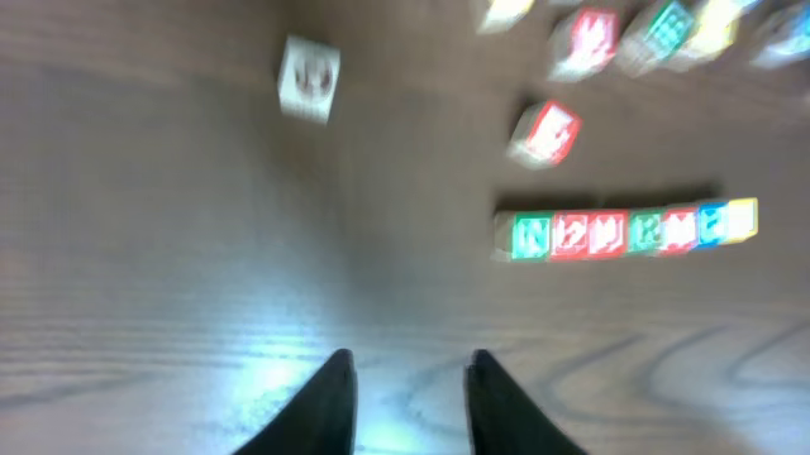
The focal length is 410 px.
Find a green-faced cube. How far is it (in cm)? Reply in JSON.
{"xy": [533, 223], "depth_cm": 27.8}
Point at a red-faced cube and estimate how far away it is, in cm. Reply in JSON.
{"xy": [570, 229], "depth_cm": 28.5}
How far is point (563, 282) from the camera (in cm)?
32.1
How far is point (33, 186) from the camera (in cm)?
23.3
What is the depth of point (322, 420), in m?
0.072
